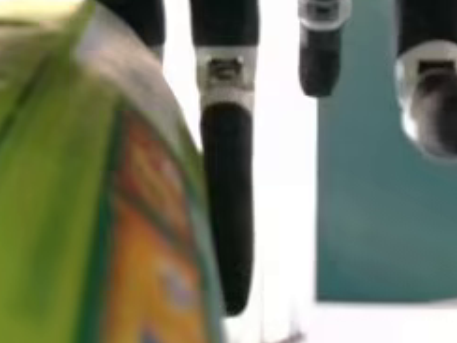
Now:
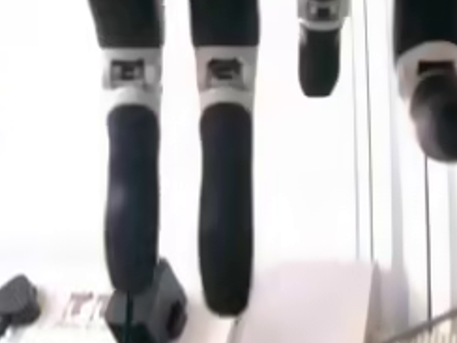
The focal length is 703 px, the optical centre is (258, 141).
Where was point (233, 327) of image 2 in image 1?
out of view
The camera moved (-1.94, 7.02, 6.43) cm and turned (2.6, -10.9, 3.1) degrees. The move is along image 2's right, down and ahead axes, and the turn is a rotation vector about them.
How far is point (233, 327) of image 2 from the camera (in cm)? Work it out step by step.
Match in image 1: out of view, so can't triangulate
Depth by eye ~ 45.3 cm
